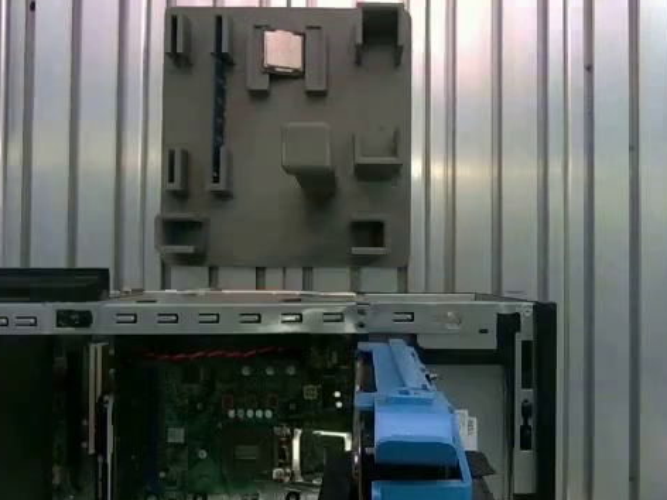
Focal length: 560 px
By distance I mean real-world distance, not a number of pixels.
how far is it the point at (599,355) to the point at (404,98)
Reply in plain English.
Straight-line distance, the point at (599,355) to the point at (404,98): 275 mm.
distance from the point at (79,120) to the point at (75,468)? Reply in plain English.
The estimated distance from the point at (75,468) to the point at (79,120) is 288 mm.
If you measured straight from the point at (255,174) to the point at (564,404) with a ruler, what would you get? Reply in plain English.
The distance from the point at (255,174) to the point at (564,404) is 327 mm.
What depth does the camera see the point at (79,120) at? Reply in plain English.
Measured from the camera, the point at (79,120) is 491 mm away.
